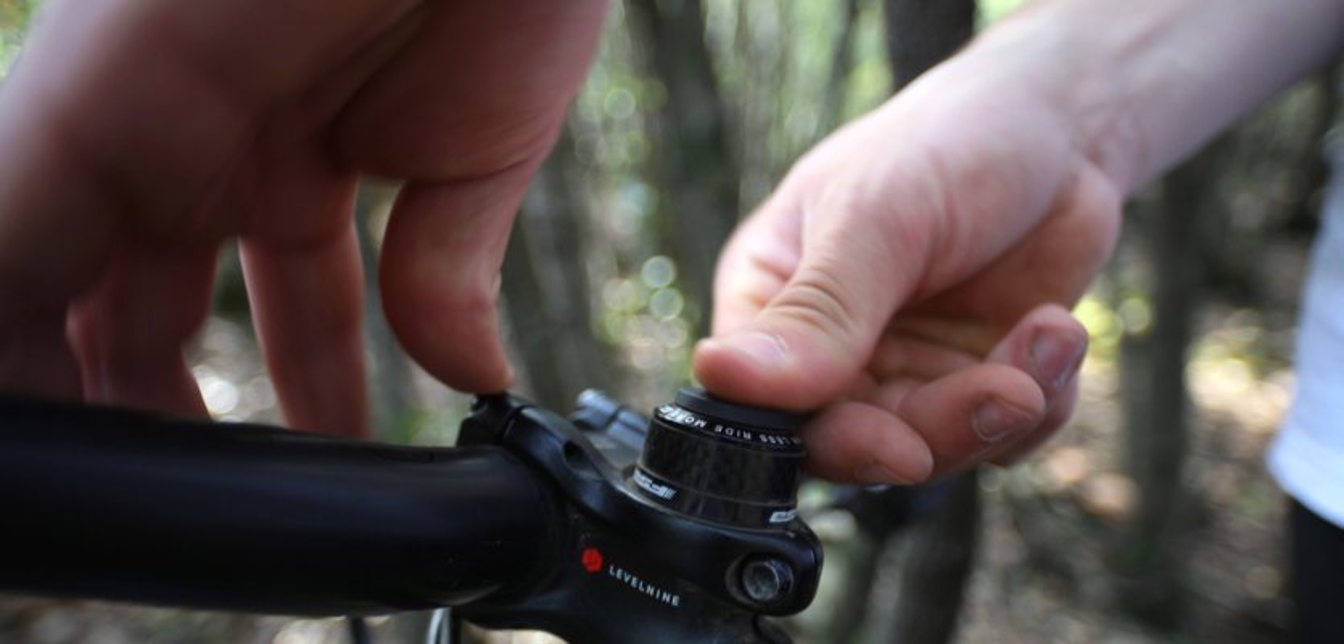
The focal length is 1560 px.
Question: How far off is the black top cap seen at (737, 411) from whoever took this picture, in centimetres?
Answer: It's about 36.1 cm away.

